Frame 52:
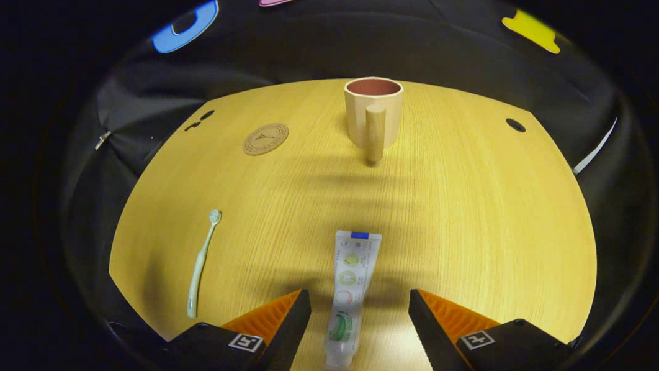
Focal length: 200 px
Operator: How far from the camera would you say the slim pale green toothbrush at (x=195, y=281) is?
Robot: About 19.5 cm.
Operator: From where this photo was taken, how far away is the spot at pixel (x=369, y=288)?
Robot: About 16.9 cm.
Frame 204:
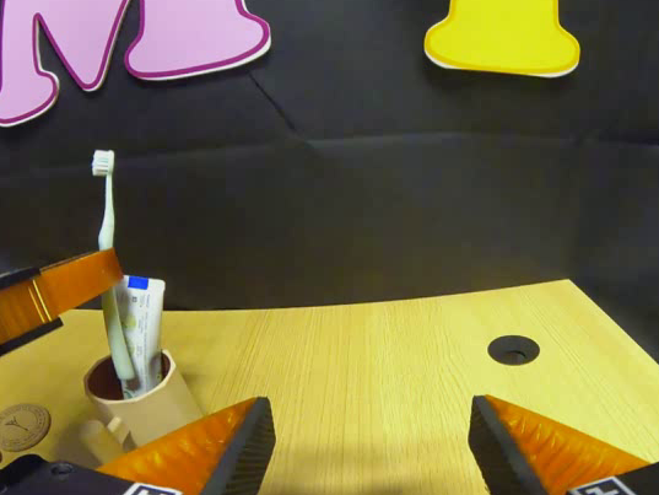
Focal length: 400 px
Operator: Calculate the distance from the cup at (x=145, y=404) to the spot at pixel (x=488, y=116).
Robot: About 42.2 cm.
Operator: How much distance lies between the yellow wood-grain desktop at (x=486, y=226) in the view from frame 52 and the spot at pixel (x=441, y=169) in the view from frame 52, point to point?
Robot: About 10.8 cm.
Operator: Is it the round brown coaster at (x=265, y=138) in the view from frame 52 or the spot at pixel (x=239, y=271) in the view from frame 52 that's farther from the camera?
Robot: The round brown coaster at (x=265, y=138) in the view from frame 52.
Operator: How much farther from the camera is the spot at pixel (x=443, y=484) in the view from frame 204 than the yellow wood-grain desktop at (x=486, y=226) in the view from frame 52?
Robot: 3.3 cm.
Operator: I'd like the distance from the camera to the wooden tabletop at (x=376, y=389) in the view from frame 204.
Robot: About 32.8 cm.
